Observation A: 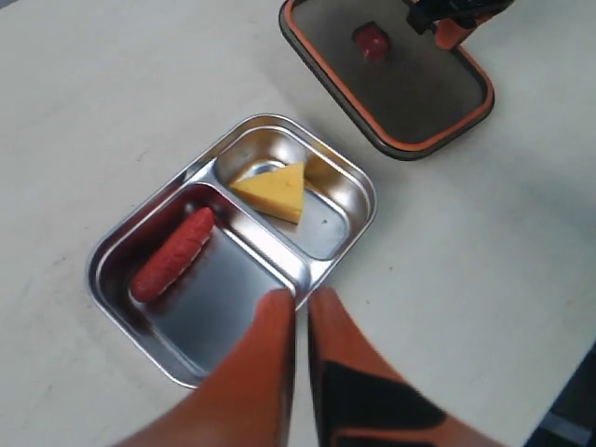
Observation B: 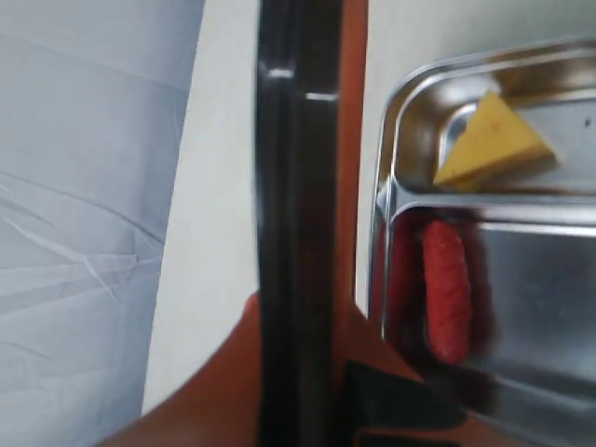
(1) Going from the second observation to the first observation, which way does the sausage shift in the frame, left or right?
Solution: left
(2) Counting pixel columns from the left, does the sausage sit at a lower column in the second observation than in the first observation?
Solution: no
